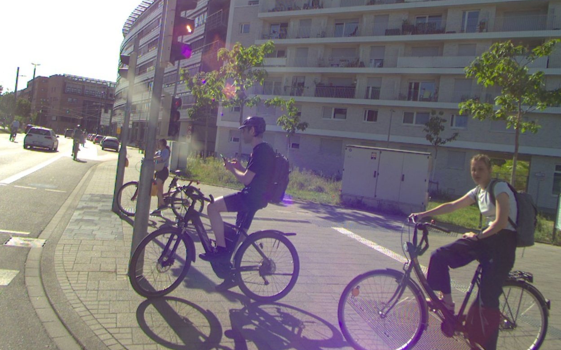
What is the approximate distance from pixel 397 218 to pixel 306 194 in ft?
13.8

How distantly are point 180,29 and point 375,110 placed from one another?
3763cm

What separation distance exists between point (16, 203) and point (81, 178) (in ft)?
20.8

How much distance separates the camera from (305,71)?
141 ft

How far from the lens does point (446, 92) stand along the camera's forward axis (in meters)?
37.9

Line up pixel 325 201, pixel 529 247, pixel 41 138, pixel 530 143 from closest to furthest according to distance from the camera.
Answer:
pixel 529 247
pixel 325 201
pixel 41 138
pixel 530 143

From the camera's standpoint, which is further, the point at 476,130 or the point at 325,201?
the point at 476,130

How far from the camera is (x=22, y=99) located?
69.6 metres

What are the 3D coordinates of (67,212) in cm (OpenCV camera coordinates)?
(-417, 71, 834)

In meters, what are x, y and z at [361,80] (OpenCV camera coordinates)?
(7.37, -8.41, 41.06)

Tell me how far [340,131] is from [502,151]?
13.1 metres

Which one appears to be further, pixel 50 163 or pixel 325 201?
pixel 50 163

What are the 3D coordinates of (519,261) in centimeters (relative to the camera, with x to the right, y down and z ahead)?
(185, 65, 368)

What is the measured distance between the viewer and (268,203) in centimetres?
458

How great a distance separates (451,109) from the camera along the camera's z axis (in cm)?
3770

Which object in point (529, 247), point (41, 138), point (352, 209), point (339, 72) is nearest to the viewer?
point (529, 247)

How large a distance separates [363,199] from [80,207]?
8.61 m

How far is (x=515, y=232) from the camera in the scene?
3666 mm

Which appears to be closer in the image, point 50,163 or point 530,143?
point 50,163

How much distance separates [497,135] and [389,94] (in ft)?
29.6

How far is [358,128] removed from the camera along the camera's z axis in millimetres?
41128

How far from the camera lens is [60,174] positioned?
48.8ft

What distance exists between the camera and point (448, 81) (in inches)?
1491
